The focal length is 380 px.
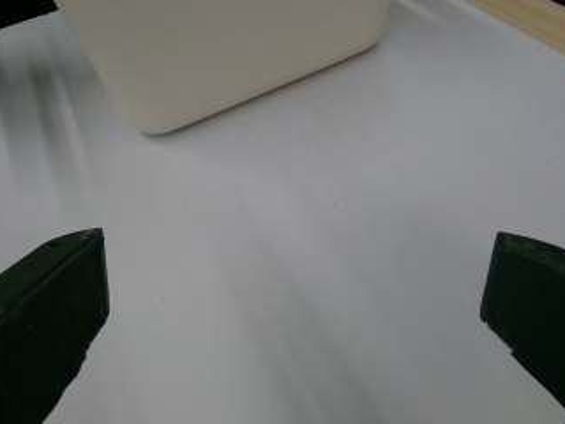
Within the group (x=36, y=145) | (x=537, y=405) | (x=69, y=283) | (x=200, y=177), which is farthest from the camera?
(x=36, y=145)

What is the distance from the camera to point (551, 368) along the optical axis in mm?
76

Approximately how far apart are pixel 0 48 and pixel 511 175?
1.668 ft

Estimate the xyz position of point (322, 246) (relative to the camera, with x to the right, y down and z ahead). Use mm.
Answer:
(25, 22, 246)

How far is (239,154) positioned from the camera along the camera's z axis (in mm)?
294

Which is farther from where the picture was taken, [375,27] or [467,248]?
[375,27]

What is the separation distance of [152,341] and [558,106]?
13.14 inches

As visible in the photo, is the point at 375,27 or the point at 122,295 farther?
the point at 375,27

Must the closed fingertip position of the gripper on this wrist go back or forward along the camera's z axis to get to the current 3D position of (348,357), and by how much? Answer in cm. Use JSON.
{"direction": "forward", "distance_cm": 9.4}

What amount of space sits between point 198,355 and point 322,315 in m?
0.07

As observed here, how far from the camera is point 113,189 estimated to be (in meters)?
0.28

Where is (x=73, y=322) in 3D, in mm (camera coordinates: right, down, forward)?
(-40, 21, 71)

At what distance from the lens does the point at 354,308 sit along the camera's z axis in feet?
0.73

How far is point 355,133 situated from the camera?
0.983 feet

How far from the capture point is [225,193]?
0.27 metres

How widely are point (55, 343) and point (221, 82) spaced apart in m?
0.25

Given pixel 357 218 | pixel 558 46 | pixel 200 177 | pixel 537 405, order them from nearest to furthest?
pixel 537 405, pixel 357 218, pixel 200 177, pixel 558 46

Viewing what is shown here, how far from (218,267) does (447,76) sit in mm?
248

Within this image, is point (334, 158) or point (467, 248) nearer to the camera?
point (467, 248)

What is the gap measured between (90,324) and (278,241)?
0.580 ft

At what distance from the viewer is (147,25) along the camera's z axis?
228 mm

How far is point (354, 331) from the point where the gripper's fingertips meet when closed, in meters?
0.12

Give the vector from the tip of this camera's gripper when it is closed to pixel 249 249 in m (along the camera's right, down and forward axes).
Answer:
(-0.022, 0.016, 0.134)

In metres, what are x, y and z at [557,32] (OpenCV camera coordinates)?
(0.263, -0.172, 0.386)

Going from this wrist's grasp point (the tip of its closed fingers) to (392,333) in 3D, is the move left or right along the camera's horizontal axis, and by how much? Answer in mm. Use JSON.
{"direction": "right", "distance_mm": 59}

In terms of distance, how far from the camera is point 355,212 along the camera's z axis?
0.26m

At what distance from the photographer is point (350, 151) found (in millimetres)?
290
